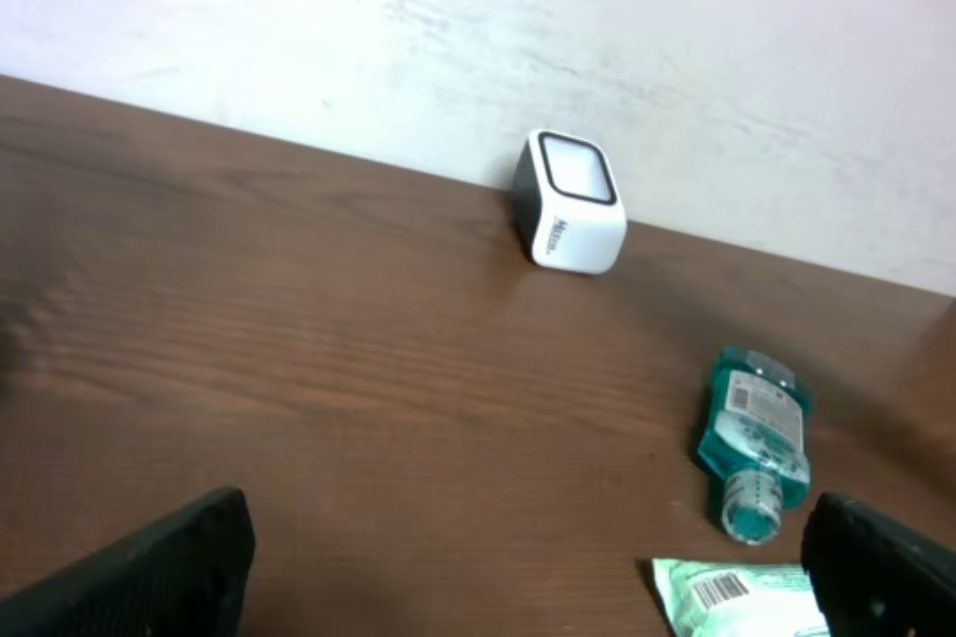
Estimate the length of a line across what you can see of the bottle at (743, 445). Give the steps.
Actual size ≈ 7.0 cm
Edge pixels: (698, 445), (804, 445)
Size in pixels = 804 - 698 = 106 px
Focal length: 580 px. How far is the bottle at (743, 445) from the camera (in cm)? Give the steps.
Distance = focal length × actual size / size in pixels = 580 × 7.0 / 106 = 38.3 cm
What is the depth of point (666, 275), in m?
0.596
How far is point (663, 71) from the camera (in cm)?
57.7
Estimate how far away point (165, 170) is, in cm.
42.2
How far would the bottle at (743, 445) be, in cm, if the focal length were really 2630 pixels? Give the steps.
Distance = focal length × actual size / size in pixels = 2630 × 7.0 / 106 = 173.7 cm
